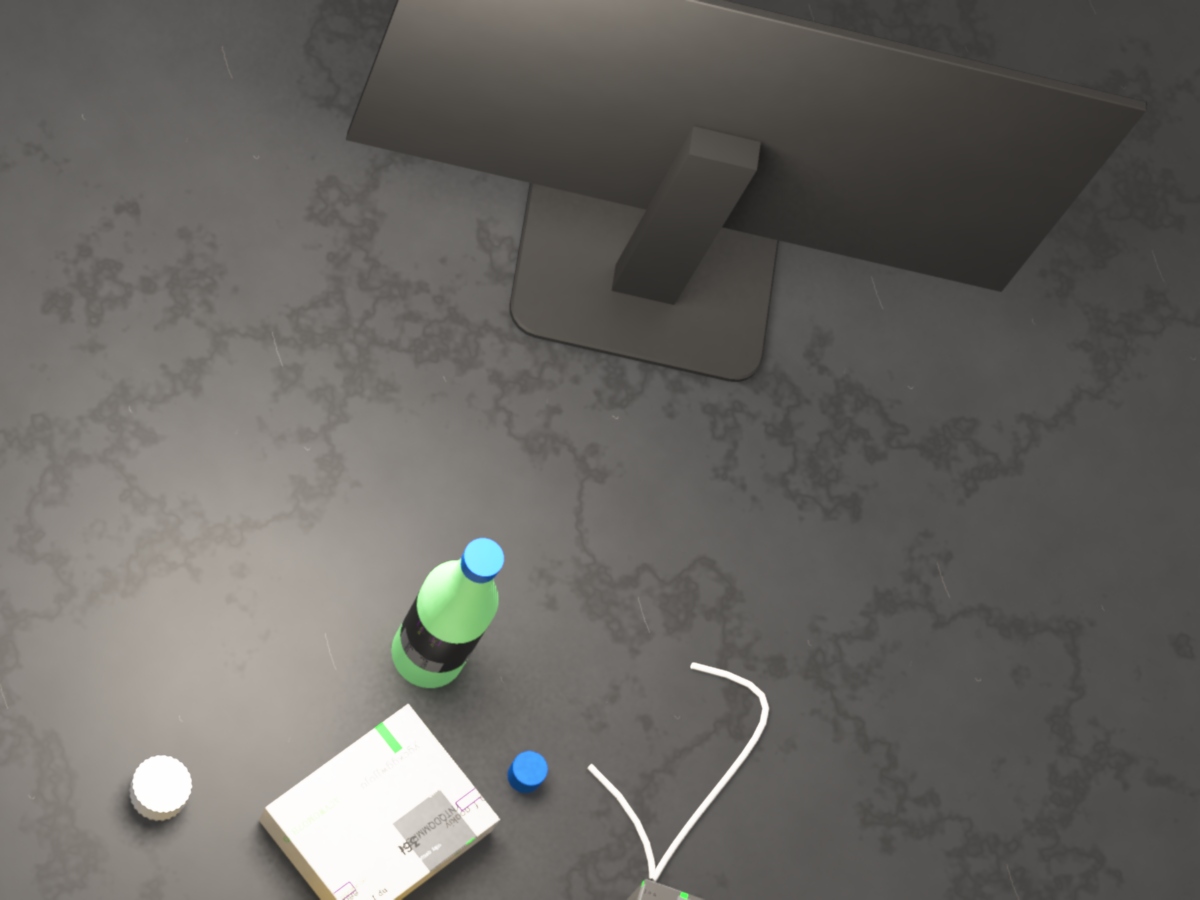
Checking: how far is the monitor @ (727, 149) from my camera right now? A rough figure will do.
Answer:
3.1 meters
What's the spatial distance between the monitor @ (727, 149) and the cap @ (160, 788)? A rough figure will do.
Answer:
0.7 meters
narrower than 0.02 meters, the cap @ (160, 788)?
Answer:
no
